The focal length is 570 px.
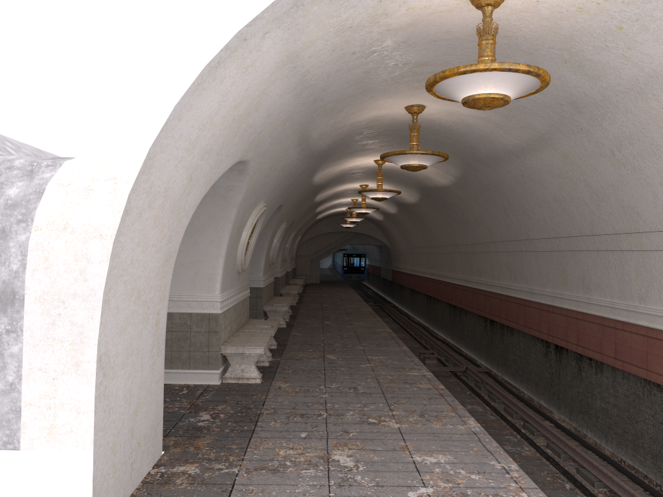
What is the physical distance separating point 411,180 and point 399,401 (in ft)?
29.9

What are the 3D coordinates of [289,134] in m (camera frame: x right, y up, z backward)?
(-0.53, 1.43, -7.22)

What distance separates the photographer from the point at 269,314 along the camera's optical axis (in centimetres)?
1401

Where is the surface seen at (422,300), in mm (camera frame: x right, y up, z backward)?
(3794, -2174, -23948)

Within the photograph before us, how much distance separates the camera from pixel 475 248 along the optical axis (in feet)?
49.4

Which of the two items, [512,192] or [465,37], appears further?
[512,192]

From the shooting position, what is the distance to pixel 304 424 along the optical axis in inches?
241

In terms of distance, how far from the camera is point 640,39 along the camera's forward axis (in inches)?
193

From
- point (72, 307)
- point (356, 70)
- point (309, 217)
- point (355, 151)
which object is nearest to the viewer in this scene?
point (72, 307)

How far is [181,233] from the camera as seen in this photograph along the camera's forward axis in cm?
515

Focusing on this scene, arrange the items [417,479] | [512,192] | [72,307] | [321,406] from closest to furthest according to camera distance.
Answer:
[417,479]
[72,307]
[321,406]
[512,192]

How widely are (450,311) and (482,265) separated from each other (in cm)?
436

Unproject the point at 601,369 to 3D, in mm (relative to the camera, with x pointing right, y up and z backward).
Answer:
(4118, -1850, -8748)

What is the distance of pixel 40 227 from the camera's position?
5.29 metres

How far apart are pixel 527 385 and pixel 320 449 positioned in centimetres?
775

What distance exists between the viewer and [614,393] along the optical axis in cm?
837

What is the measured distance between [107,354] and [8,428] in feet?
7.36

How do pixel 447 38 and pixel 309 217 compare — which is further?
pixel 309 217

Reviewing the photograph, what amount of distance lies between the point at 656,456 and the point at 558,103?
461 cm

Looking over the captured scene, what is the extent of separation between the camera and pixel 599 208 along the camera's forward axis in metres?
8.00

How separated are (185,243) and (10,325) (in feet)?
9.52

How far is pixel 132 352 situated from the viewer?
4223 mm

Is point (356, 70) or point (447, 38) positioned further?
point (356, 70)
